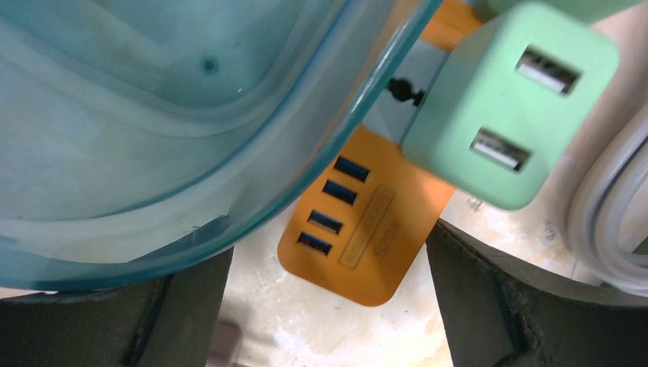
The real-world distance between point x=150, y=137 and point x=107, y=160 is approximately 2.3 centimetres.
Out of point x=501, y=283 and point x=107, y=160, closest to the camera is point x=501, y=283.
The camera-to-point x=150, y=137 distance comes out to 14.5 centimetres.
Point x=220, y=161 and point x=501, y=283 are 10.9 centimetres apart.
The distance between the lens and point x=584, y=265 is 14.3 centimetres.
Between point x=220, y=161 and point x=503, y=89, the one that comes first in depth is point x=503, y=89.
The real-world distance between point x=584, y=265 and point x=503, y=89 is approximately 12.3 centimetres.
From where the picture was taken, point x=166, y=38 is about 13.5 centimetres away.
